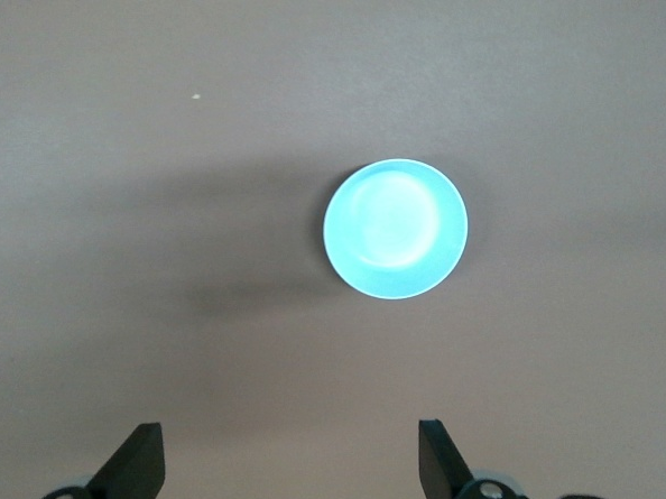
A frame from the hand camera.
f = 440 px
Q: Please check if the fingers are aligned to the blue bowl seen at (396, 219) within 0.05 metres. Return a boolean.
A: False
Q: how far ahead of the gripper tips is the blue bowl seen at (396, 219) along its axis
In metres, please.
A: 0.248 metres
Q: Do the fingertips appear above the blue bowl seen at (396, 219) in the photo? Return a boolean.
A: False
